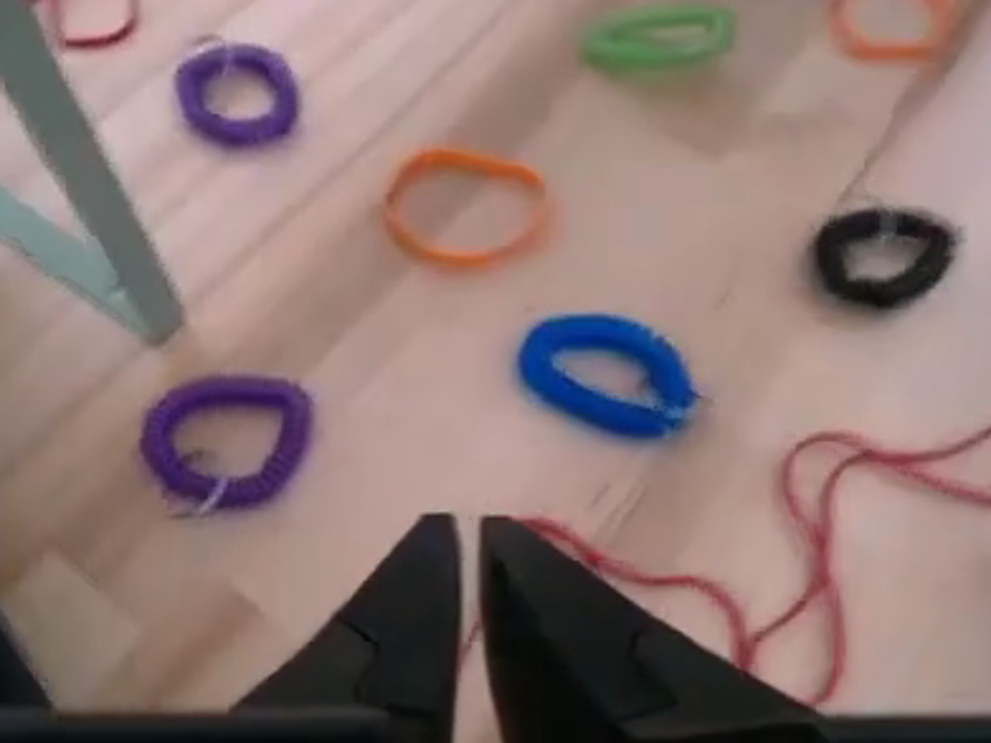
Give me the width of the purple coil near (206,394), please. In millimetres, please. Best guess: 54 millimetres.
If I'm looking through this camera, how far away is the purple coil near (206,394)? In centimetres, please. It's about 26.9 centimetres away.
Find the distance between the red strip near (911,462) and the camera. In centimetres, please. The camera is 26.6 centimetres from the red strip near (911,462).
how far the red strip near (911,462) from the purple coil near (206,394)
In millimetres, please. Around 231 millimetres, point to point.
